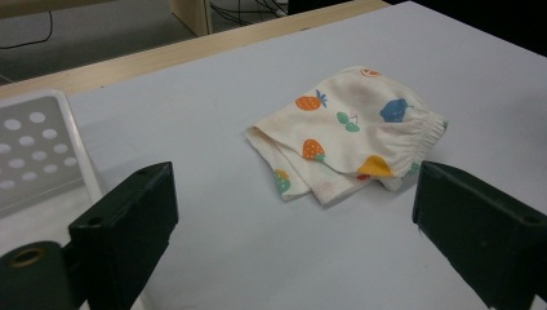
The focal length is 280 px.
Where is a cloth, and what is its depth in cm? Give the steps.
Location: (358, 131)
Opposite edges: (277, 187), (418, 97)
Size in pixels = √((418 - 277)² + (187 - 97)²) = 167 px
Physical size ≈ 15.8 cm
Distance = focal length × physical size / size in pixels = 280 × 15.8 / 167 = 26.5 cm
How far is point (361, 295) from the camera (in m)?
0.201
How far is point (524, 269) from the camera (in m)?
0.061
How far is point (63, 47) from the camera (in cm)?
169.7
